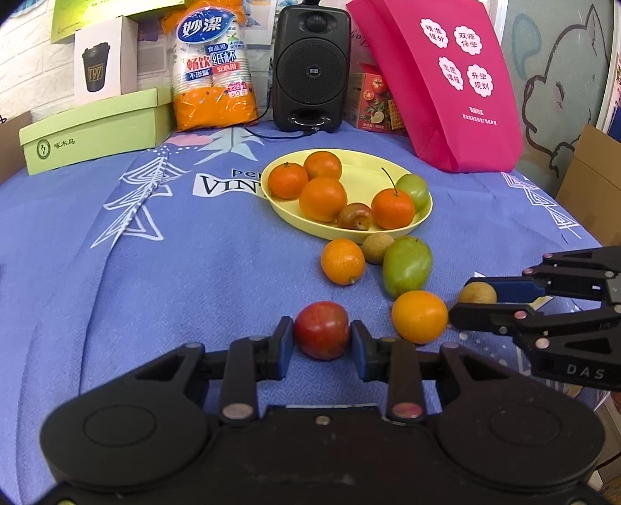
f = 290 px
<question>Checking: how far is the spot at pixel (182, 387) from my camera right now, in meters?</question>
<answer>Somewhere near 0.066 metres.</answer>
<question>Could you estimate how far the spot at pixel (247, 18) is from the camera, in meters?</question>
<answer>It's 0.425 metres away.</answer>
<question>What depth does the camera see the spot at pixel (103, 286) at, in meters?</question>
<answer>The spot at pixel (103, 286) sits about 0.178 metres away.</answer>
